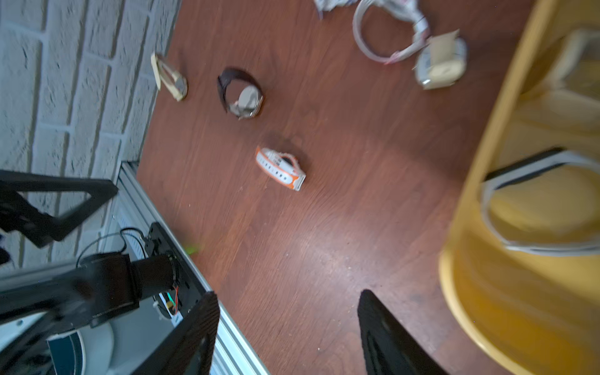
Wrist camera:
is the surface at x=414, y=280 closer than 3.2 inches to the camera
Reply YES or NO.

NO

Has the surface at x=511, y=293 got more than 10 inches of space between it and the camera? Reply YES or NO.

NO

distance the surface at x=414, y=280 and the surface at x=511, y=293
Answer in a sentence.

The distance from the surface at x=414, y=280 to the surface at x=511, y=293 is 2.4 inches.

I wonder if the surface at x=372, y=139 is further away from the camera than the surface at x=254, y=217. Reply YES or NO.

NO

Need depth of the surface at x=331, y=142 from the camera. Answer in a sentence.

Relative to the camera, the surface at x=331, y=142 sits at a depth of 9.3 inches.

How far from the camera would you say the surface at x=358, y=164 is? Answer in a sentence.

The distance from the camera to the surface at x=358, y=164 is 8.6 inches.

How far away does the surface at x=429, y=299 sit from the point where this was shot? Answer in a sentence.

The scene depth at the surface at x=429, y=299 is 7.3 inches.

